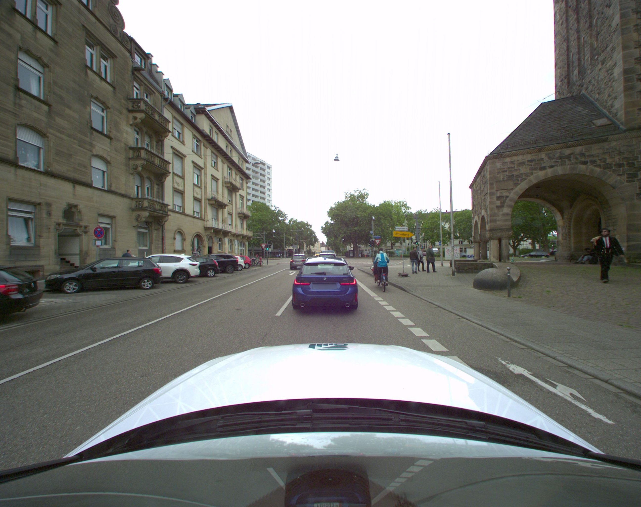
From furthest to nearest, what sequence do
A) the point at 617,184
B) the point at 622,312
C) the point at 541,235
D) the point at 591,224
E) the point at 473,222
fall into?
1. the point at 541,235
2. the point at 473,222
3. the point at 591,224
4. the point at 617,184
5. the point at 622,312

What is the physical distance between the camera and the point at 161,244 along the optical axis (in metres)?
20.9

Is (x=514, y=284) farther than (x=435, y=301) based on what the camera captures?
Yes

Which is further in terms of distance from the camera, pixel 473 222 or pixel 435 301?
pixel 473 222

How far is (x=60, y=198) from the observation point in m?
12.9

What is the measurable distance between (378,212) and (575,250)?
5316 cm

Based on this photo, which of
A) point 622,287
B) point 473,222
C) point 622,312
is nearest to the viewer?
point 622,312

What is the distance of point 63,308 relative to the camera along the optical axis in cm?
751

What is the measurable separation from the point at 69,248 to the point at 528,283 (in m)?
23.5

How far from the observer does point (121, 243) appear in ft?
55.2

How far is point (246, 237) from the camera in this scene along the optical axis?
135 feet

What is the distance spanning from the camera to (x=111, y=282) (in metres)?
10.6

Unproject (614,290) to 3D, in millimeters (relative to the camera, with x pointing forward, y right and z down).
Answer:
(7055, 8518, 1125)

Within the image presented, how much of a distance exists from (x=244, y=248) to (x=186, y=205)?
1848cm

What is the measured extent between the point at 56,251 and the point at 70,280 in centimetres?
500

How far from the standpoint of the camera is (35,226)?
39.6 ft

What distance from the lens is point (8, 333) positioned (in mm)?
5218

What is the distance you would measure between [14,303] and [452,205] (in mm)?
16653

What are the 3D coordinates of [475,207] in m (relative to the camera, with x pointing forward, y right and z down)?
(18.39, 11.56, -3.40)

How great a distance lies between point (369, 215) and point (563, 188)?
5222cm

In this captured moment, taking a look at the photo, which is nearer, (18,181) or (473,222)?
(18,181)

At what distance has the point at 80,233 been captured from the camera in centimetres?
1415

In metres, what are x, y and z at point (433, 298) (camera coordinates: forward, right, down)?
(7.87, 3.57, 1.51)
